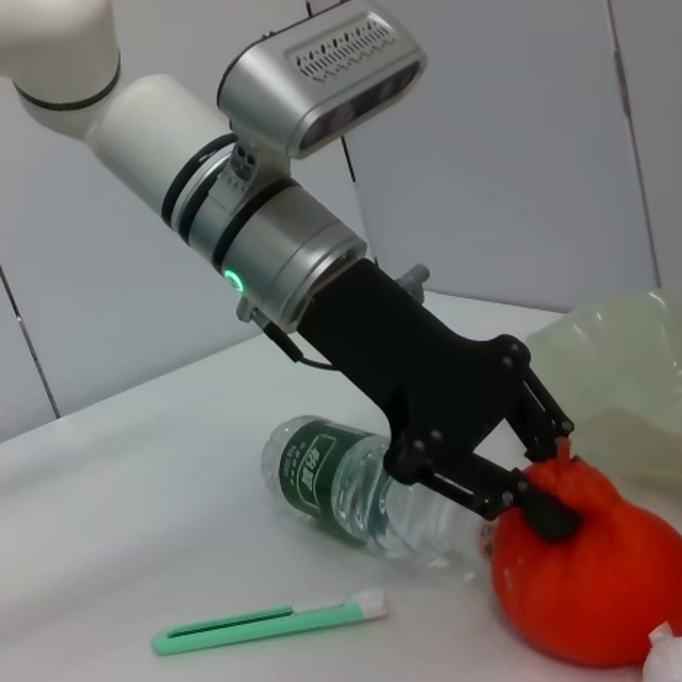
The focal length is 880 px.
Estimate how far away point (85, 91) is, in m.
0.443
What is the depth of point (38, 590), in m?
0.585
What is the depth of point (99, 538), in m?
0.632
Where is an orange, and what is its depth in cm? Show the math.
Pixel: (599, 573)
Edges: (534, 648), (640, 507)
Apparent size = sqrt((640 - 534)**2 + (648 - 507)**2) = 176 px
True size ~ 7.5 cm
Depth = focal length * true size / apparent size = 880 * 7.5 / 176 = 37.5 cm
